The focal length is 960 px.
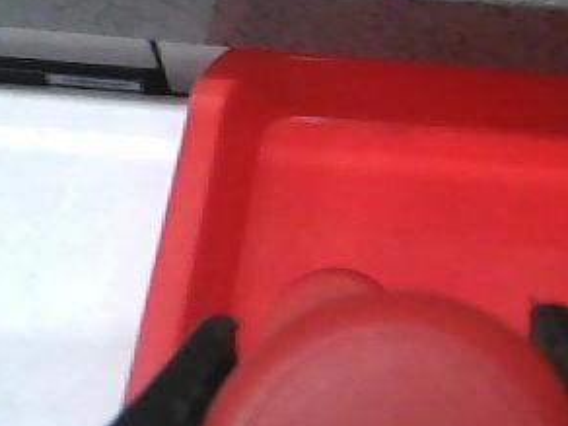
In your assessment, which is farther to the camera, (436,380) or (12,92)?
(12,92)

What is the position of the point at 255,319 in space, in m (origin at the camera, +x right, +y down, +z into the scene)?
(-0.010, 0.038, 0.349)

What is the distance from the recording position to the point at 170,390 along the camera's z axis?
0.316 ft

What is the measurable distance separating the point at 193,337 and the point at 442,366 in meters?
0.03

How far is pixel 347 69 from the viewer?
0.36 m

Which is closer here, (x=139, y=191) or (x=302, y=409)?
(x=302, y=409)

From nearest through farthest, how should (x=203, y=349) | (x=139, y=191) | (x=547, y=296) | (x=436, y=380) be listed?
(x=436, y=380) → (x=203, y=349) → (x=547, y=296) → (x=139, y=191)

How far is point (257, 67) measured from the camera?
36.6 centimetres

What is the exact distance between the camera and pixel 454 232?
364mm

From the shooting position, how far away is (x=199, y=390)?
96 millimetres

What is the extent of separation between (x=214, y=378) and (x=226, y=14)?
241 millimetres

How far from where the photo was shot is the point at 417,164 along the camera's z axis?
0.38 meters

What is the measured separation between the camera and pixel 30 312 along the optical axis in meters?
0.36

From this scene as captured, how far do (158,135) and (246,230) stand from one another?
58mm

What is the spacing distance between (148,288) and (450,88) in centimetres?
13.3

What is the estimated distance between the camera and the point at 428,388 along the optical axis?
3.28 inches

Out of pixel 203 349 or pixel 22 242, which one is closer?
pixel 203 349

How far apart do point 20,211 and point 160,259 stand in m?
0.08

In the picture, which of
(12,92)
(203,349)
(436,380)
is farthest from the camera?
(12,92)

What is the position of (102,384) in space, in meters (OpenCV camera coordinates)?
(-0.062, 0.058, 0.345)

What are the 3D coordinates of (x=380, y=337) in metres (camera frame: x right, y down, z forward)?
(0.009, 0.011, 0.086)

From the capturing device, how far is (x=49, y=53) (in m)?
0.40
